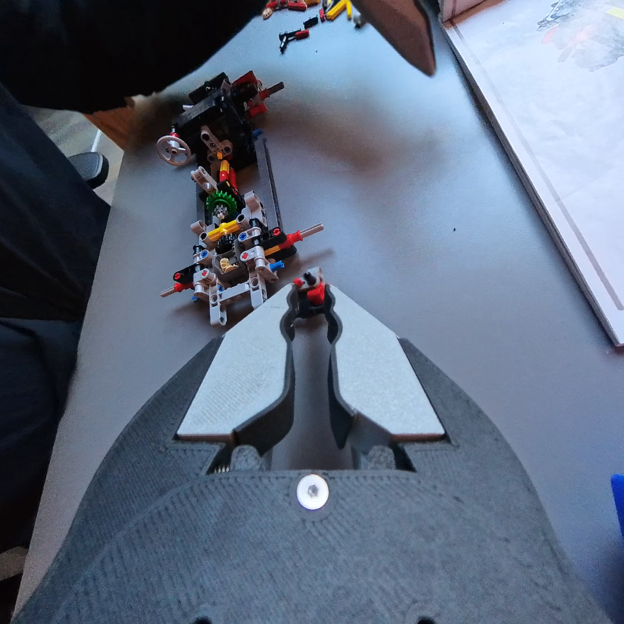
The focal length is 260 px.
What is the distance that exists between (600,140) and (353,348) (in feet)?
0.578

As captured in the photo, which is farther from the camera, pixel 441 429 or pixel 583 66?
pixel 583 66

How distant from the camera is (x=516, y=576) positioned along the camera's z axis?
40 millimetres

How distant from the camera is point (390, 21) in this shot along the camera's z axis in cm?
14.4

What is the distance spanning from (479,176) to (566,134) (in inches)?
1.74

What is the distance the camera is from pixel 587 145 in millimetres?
138

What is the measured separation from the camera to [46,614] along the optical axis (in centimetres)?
3.9

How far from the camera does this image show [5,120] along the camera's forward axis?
231 millimetres

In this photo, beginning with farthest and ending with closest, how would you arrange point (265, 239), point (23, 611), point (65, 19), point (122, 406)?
point (65, 19) → point (122, 406) → point (265, 239) → point (23, 611)

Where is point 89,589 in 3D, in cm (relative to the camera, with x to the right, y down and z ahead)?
(-3.3, 4.1, 3.9)

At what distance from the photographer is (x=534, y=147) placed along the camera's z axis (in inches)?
5.80

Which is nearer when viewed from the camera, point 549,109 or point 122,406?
point 549,109

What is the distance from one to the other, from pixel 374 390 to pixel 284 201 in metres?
0.178

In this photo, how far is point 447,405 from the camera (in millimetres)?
71

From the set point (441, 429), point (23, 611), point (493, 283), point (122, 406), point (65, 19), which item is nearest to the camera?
point (23, 611)

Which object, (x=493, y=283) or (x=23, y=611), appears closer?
(x=23, y=611)

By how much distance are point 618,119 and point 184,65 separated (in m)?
0.364

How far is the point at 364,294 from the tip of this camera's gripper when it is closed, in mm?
33

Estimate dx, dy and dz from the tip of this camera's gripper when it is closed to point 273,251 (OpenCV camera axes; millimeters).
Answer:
(-26, -27, 24)

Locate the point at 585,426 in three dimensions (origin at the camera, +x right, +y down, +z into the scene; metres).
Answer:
(0.111, 0.046, 0.106)

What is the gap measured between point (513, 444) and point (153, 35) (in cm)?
42.1

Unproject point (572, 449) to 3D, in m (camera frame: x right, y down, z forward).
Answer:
(0.105, 0.055, 0.105)

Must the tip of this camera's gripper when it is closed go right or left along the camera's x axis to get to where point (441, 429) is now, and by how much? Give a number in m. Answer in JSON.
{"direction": "right", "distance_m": 0.033}

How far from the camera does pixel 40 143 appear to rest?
0.256 m

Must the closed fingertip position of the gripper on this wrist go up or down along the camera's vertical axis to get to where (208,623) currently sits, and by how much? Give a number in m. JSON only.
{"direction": "down", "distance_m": 0.059}

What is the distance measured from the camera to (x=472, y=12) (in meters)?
0.197

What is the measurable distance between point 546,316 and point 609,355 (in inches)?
1.01
